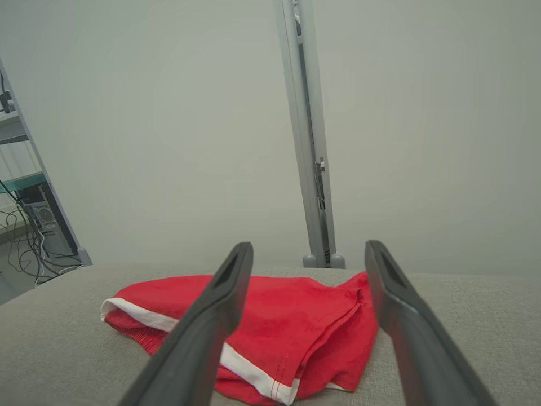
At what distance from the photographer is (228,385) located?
25.2 cm

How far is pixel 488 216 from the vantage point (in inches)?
19.92

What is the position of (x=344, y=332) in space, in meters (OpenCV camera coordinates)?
(0.070, 0.124, 0.257)

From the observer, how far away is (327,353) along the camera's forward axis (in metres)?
0.240

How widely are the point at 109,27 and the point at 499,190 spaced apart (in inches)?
37.72

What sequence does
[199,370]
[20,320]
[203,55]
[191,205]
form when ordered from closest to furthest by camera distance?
[199,370]
[20,320]
[203,55]
[191,205]

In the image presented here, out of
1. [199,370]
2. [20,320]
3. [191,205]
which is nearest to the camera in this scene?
[199,370]

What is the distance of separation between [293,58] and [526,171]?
19.93 inches

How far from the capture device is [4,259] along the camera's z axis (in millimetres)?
1550

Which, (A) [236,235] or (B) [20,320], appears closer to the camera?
(B) [20,320]

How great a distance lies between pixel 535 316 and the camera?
25.3cm

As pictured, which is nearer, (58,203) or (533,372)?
(533,372)

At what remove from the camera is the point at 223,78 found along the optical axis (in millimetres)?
650

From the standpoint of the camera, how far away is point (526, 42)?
391 millimetres

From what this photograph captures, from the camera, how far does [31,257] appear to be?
1.429 meters

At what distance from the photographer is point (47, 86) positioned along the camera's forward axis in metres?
0.855

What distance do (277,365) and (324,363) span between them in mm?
41

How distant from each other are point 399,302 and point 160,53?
0.779 metres

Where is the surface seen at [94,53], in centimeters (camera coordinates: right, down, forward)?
(-45.5, -38.8, 75.3)

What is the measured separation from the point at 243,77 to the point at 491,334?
24.85 inches

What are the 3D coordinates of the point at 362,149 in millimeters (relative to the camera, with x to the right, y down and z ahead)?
(197, -117, 579)

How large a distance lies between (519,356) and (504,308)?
0.075 m

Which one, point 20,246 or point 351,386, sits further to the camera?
point 20,246
